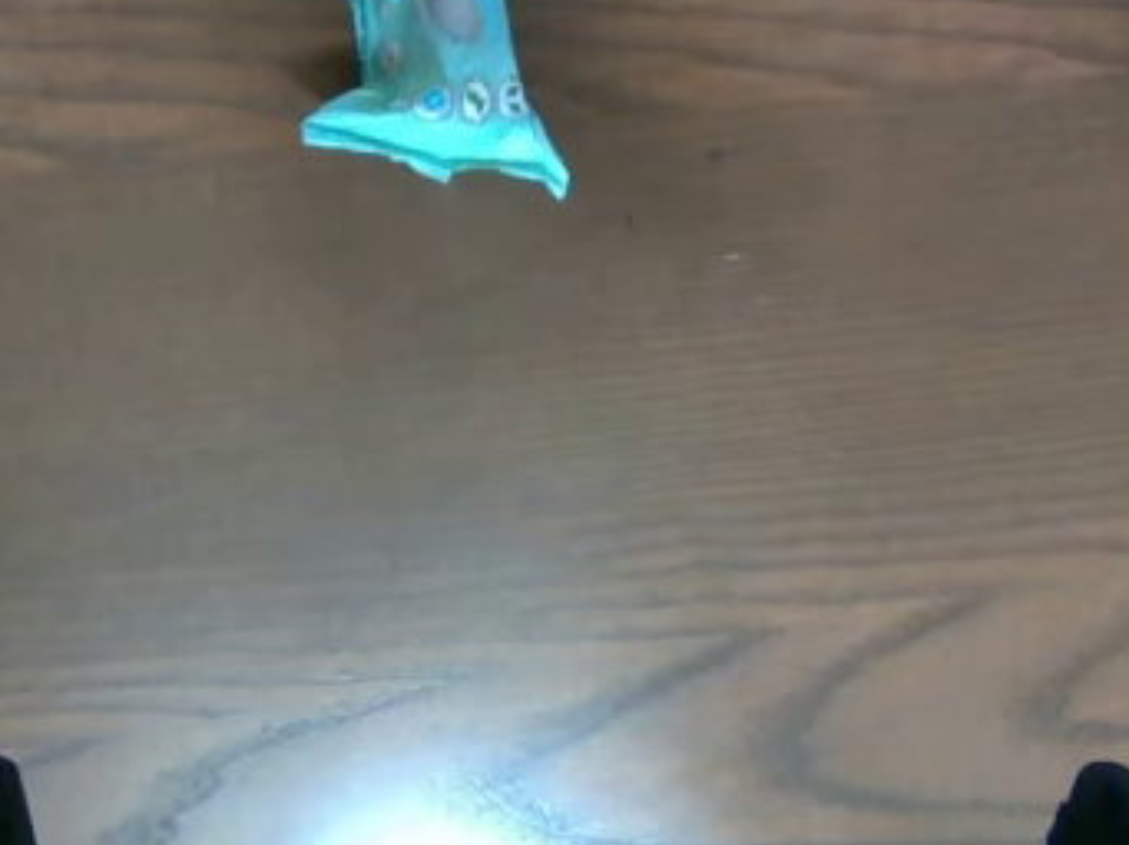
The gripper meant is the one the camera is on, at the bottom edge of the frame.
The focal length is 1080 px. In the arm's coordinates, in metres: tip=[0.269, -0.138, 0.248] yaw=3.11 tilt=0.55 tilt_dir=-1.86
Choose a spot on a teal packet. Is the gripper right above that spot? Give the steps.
Teal packet: at (418, 28)
Spot straight below the gripper: (409, 604)
Offset right in the image ≈ -0.001 m
Offset up in the image ≈ 0.171 m
Image right, in the arm's axes = (cos(yaw), sin(yaw)) = (cos(3.11), sin(3.11)) = (-1.000, 0.032)
Image up, in the arm's axes = (-sin(yaw), cos(yaw)) = (-0.032, -1.000)
Move = offset right × image right + offset up × image up = -0.001 × (-1.000, 0.032) + 0.171 × (-0.032, -1.000) = (-0.004, -0.171) m
Target = tip + move = (0.269, -0.138) + (-0.004, -0.171) = (0.265, -0.309) m
Length of the move = √((-0.004)² + (-0.171)²) = 0.171 m
Lined up (within 0.02 m)? 0.171 ≥ 0.02, so no
